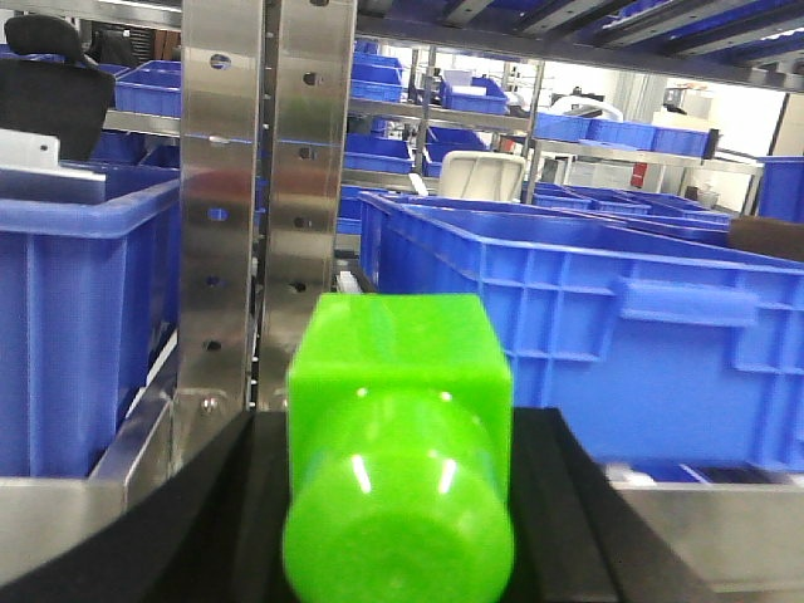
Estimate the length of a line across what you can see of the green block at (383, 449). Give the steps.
Physical size ≈ 3.2 cm
Endpoints: (290, 449), (509, 449)
Apparent size = 509 - 290 = 219 px
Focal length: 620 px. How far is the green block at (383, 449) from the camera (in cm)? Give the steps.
Distance = focal length × physical size / apparent size = 620 × 3.2 / 219 = 9.1 cm
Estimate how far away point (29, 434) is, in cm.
34.3
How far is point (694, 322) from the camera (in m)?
0.433
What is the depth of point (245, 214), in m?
0.407
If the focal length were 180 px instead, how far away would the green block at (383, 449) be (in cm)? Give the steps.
Distance = focal length × physical size / apparent size = 180 × 3.2 / 219 = 2.6 cm
